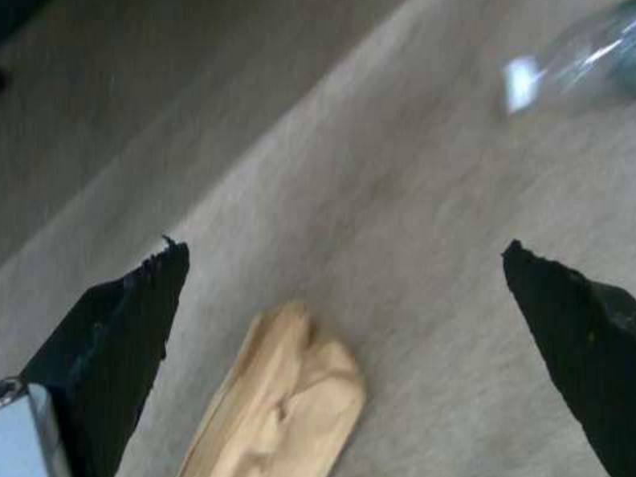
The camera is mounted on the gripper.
Let me know the depth of the bottle at <613, 36>. Report lengths in centimeters. Roughly is fine. Leave out the unit.
Answer: 31
Relative to the brown bag at <272, 414>, how far back does point <608, 41> sit (centimeters)? Roughly is fine. Leave out the unit.
Answer: 5
camera to point <109, 144> distance pls
Report lengths in centimeters. Roughly is fine. Leave out the unit.
Answer: 52
What's the camera's distance to point <504, 232> (centimeters)? Roughly is fine. Leave out the unit.
Answer: 32
